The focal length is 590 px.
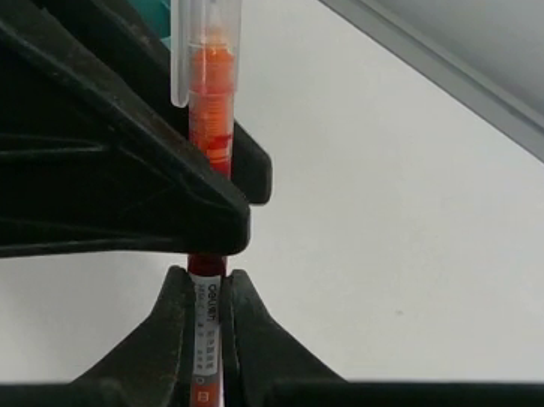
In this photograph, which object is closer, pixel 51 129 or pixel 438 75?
pixel 51 129

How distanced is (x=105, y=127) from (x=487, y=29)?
52.0 centimetres

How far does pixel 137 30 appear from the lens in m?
0.142

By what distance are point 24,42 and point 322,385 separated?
0.096 metres

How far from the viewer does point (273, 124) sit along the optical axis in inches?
20.31

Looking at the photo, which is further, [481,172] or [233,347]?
[481,172]

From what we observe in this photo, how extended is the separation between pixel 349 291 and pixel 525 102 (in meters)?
0.279

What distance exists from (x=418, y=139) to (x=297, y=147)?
0.335ft

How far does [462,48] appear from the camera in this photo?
59.4 centimetres

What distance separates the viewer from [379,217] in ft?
1.541

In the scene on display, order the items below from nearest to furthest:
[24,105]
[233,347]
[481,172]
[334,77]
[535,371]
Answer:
[233,347]
[24,105]
[535,371]
[481,172]
[334,77]

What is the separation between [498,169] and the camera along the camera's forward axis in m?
0.494

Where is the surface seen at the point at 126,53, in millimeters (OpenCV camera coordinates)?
(-35, -37, 140)

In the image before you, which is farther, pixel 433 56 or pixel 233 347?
pixel 433 56

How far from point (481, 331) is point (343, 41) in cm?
29.5

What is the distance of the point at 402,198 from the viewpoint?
479 mm

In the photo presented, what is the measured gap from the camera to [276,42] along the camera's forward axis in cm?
56.8

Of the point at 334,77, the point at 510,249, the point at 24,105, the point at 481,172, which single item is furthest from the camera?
the point at 334,77

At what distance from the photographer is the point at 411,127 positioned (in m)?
0.516

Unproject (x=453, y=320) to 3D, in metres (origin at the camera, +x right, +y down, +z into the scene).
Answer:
(0.127, 0.083, 0.428)

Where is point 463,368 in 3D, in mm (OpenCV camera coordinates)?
(128, 111, 410)

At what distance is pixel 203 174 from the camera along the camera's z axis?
0.124 meters
